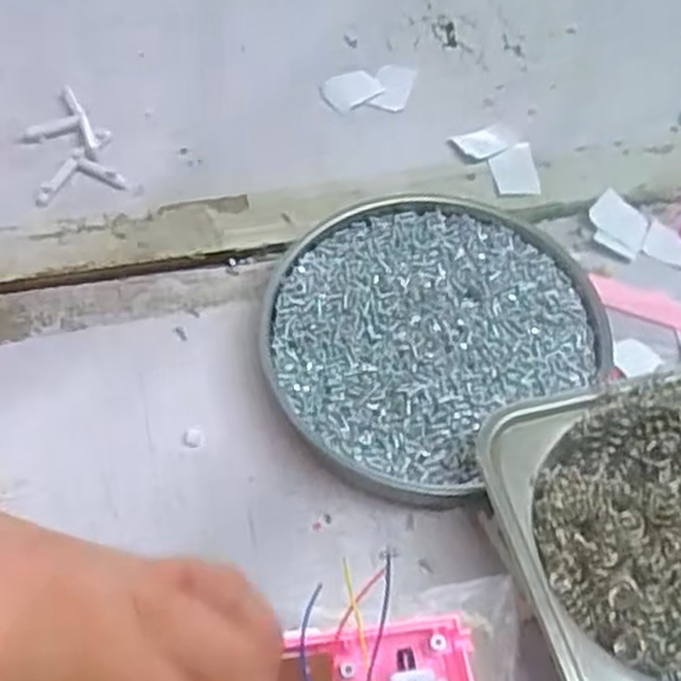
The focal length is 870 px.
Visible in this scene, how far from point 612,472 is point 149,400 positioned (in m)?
0.178

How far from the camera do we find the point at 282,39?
0.457m

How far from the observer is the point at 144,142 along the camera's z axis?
0.419 meters

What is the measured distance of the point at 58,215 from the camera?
388mm

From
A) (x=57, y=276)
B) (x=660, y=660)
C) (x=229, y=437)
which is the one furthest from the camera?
(x=57, y=276)

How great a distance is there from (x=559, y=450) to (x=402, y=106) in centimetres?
20.9

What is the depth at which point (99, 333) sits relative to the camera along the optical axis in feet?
1.207

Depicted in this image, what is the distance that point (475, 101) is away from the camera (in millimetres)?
442

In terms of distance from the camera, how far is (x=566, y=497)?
0.957ft

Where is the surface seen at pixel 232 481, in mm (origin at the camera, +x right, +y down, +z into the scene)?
(-41, 54, 332)

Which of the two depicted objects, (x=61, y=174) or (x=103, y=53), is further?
(x=103, y=53)

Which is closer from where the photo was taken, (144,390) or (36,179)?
(144,390)

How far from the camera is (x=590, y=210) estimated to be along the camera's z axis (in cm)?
40.3

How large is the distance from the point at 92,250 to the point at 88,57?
124 millimetres

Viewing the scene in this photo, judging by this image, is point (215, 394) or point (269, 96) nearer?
point (215, 394)

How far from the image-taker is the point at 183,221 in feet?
1.278

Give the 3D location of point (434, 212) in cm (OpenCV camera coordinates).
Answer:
(4.1, -5.5, 38.1)

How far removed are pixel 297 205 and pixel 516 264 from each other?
0.102m

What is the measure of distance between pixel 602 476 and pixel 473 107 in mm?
217

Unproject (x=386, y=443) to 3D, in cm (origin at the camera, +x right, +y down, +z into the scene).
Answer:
(1.8, 3.9, 33.3)

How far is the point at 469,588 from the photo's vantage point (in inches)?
11.10

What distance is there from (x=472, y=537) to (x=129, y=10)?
332 mm

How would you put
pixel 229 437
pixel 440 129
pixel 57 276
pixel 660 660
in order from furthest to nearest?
1. pixel 440 129
2. pixel 57 276
3. pixel 229 437
4. pixel 660 660
